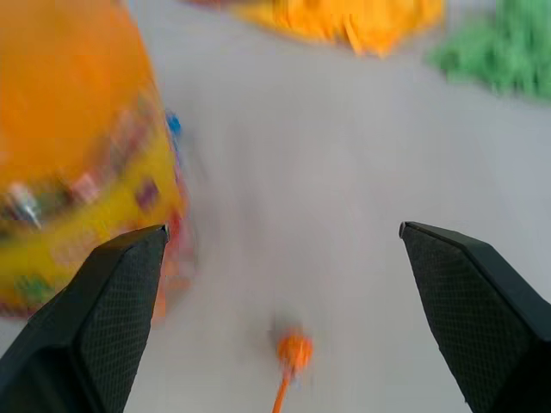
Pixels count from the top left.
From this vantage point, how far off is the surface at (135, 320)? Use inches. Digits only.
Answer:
3.0
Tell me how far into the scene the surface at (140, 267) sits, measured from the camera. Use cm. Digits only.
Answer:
8.2
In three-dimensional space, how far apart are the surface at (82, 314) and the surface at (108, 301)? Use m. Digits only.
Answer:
0.006
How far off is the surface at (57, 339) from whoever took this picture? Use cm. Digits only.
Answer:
5.6
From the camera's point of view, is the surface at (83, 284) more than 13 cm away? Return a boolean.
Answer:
false
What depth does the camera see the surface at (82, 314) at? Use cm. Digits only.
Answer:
5.9
